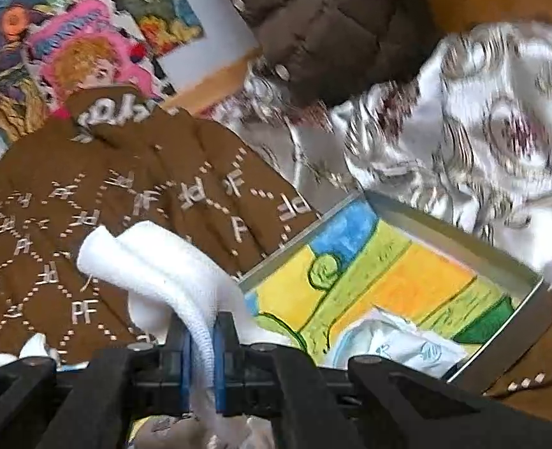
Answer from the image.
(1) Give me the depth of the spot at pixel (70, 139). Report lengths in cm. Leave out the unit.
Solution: 67.2
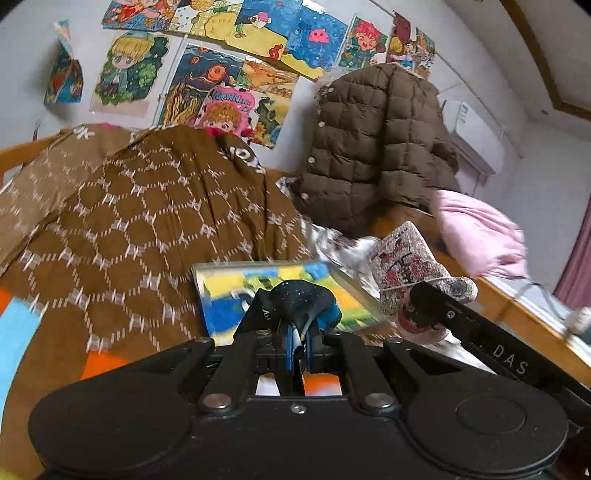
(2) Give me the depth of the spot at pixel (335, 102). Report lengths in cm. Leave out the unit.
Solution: 88.3
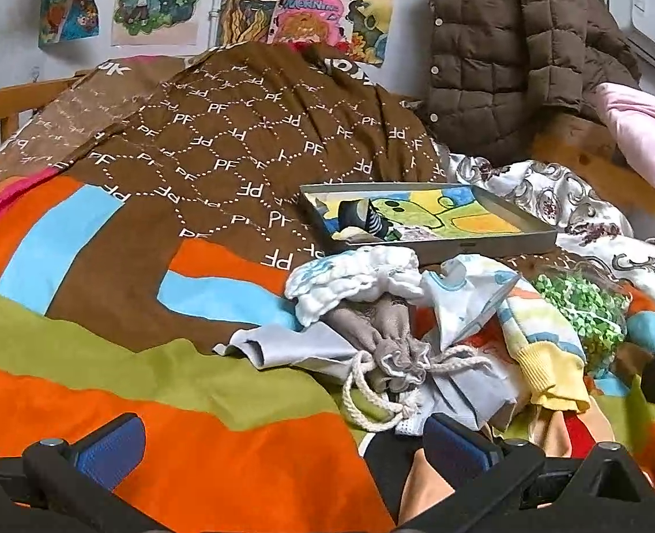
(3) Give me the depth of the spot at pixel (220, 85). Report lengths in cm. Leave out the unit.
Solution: 80.1
